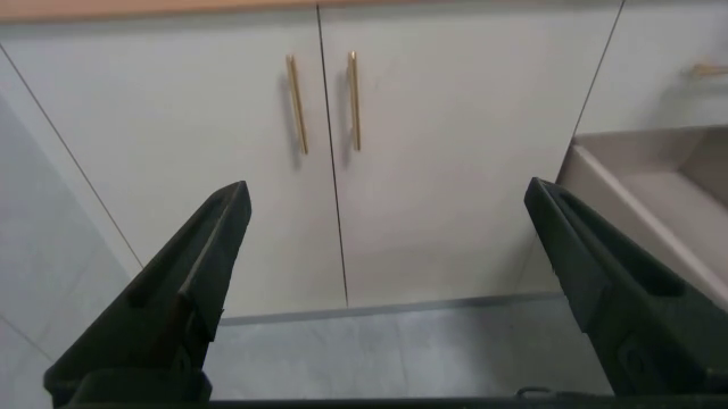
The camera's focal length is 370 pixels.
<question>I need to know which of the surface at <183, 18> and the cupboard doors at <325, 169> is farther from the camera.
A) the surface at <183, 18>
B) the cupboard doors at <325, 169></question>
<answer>B</answer>
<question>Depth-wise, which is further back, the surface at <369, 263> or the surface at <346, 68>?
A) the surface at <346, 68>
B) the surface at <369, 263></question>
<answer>B</answer>
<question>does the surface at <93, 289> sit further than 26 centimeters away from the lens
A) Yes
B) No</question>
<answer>A</answer>
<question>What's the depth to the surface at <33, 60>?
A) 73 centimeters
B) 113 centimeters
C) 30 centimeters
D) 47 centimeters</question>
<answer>D</answer>
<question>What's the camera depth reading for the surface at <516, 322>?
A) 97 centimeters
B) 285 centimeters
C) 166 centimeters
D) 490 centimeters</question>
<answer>A</answer>
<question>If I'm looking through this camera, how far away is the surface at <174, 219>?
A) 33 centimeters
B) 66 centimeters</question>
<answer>B</answer>
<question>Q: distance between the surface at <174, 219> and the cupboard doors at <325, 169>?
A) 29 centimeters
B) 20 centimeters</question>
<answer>A</answer>
